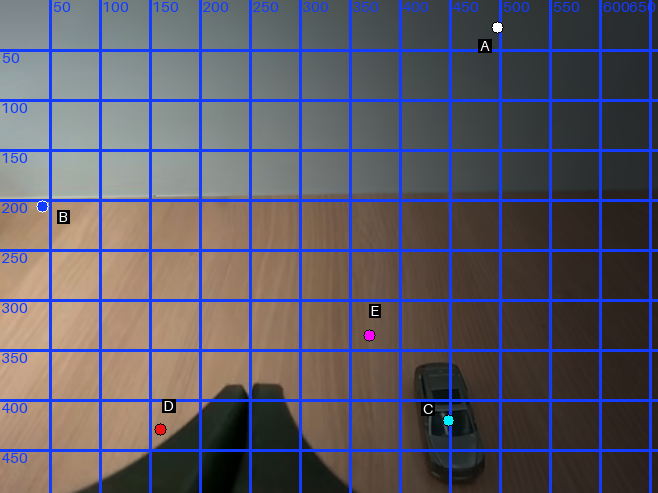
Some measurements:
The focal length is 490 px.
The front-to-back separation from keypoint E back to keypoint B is 16.2 centimeters.
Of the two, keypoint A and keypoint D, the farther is keypoint A.
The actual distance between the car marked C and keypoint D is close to 15.2 centimeters.
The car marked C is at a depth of 24.0 centimeters.
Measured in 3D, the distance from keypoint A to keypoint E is 27.7 centimeters.
